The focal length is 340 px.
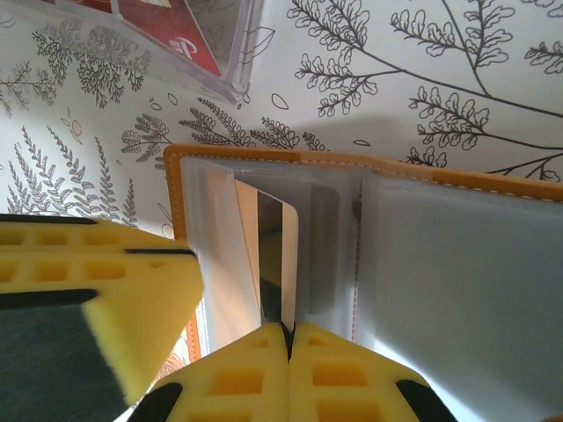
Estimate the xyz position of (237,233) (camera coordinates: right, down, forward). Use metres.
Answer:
(-0.015, 0.008, 0.115)

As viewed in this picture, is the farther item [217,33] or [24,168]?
[24,168]

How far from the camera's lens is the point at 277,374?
6.5 cm

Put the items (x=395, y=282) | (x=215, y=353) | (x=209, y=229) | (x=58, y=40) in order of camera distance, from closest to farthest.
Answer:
(x=215, y=353) → (x=395, y=282) → (x=209, y=229) → (x=58, y=40)

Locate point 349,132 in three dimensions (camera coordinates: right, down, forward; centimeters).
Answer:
(1.9, -2.3, 9.9)

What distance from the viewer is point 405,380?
62mm

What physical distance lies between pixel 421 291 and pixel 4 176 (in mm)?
268

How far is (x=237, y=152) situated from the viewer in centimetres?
12.0

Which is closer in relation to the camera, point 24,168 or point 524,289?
point 524,289

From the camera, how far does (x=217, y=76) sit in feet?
0.343

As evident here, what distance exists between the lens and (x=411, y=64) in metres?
0.086

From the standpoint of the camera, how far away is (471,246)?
0.083 meters

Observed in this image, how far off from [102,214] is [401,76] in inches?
6.29

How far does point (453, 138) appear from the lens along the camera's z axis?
0.280 ft

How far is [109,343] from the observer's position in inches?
3.19

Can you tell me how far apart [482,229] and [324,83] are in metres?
0.057

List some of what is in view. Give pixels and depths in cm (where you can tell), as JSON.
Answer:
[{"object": "clear box", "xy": [224, 53]}, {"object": "card holder", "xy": [352, 162], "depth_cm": 10.0}]

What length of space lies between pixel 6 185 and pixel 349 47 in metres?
0.251
